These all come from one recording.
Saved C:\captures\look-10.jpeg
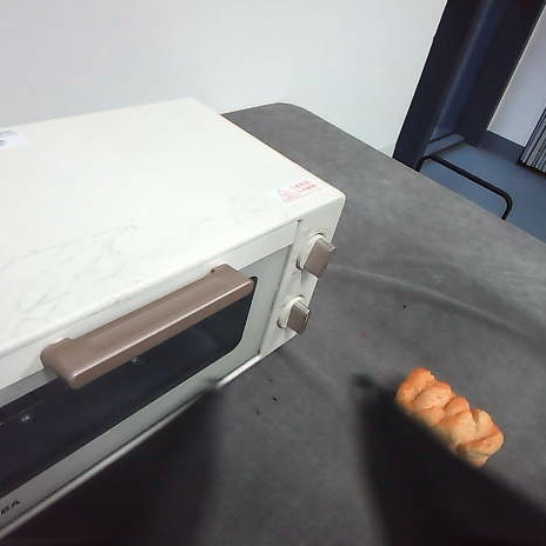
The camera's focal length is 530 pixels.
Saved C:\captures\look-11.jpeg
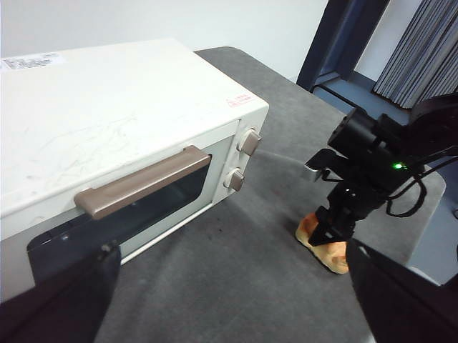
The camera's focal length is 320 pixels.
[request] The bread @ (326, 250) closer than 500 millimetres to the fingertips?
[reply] yes
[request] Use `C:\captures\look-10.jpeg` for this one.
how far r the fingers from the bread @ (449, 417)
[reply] 437 millimetres
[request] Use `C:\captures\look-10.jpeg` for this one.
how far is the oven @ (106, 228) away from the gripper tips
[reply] 262 millimetres
